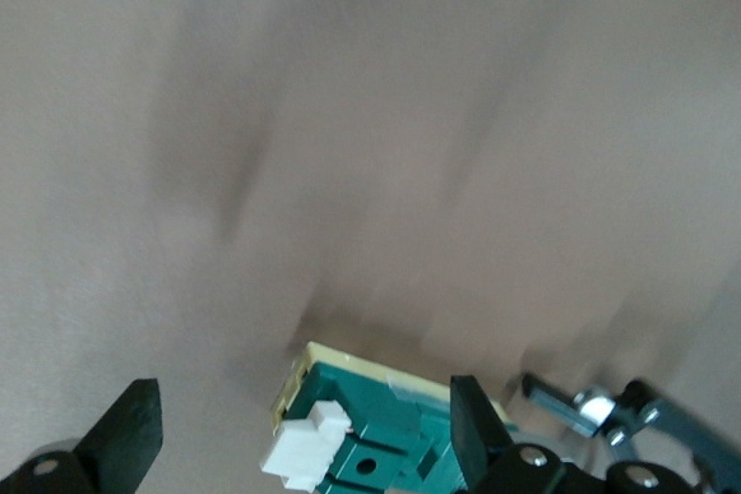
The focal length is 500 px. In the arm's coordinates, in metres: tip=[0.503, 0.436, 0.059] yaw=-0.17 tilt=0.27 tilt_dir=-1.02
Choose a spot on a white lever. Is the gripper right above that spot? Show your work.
White lever: at (304, 451)
Going straight down, the gripper lands at: (287, 295)
Offset right in the picture ~ 0.000 m
Offset up in the picture ~ -0.042 m
Picture right, in the arm's axes = (cos(yaw), sin(yaw)) = (cos(-0.17), sin(-0.17)) = (0.986, -0.169)
Picture up, in the arm's axes = (-sin(yaw), cos(yaw)) = (0.169, 0.986)
Move = offset right * picture right + offset up * picture up = 0.000 * (0.986, -0.169) + (-0.042) * (0.169, 0.986) = (-0.007, -0.041) m
Goal = tip + move = (0.503, 0.436) + (-0.007, -0.041) = (0.496, 0.395) m
Length of the move = sqrt((-0.007)**2 + (-0.041)**2) = 0.042 m
Lined up (within 0.02 m)? 0.042 >= 0.02, so no
